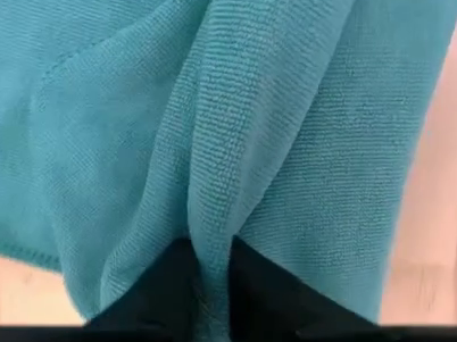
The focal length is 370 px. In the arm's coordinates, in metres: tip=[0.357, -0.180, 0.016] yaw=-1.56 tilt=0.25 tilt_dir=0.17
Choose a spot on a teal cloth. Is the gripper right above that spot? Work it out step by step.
Teal cloth: pixel (57, 126)
Going straight down, the gripper lands at: (210, 257)
Offset right in the picture ≈ -0.047 m
Offset up in the picture ≈ 0.040 m
Picture right, in the arm's axes = (cos(yaw), sin(yaw)) = (cos(-1.56), sin(-1.56)) = (0.011, -1.000)
Picture up, in the arm's axes = (-sin(yaw), cos(yaw)) = (1.000, 0.011)
Move = offset right * picture right + offset up * picture up = -0.047 * (0.011, -1.000) + 0.040 * (1.000, 0.011) = (0.039, 0.047) m
New position = tip + move = (0.357, -0.180) + (0.039, 0.047) = (0.396, -0.133) m
Distance to move = sqrt(0.039^2 + 0.047^2) = 0.061 m
Lined up (within 0.02 m)? 0.061 >= 0.02, so no
